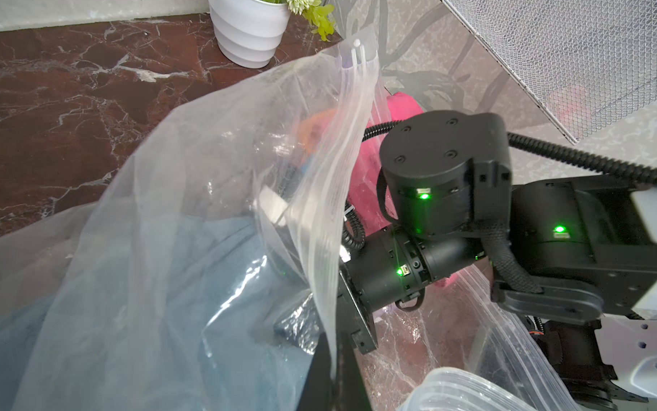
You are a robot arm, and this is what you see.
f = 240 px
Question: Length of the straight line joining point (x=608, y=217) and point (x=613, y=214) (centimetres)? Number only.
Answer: 0.3

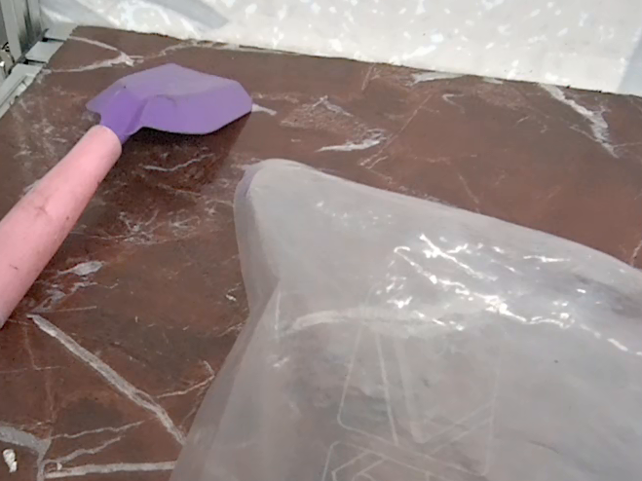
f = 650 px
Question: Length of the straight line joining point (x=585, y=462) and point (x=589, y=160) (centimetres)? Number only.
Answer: 16.8

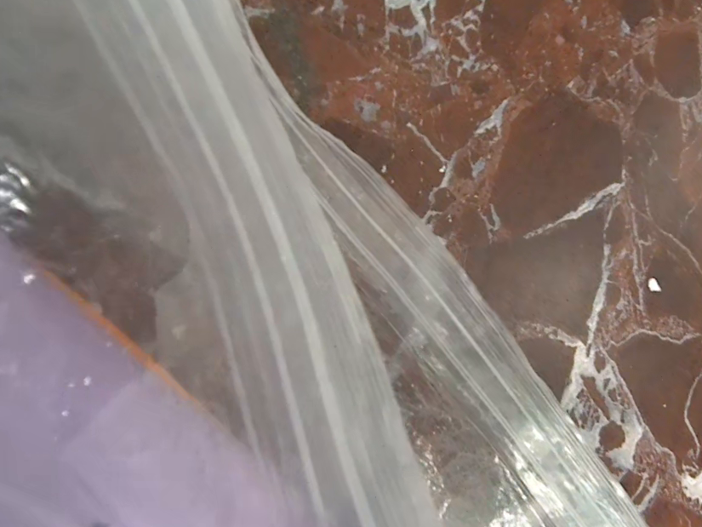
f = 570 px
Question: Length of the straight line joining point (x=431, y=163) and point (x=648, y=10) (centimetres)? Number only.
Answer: 13.5

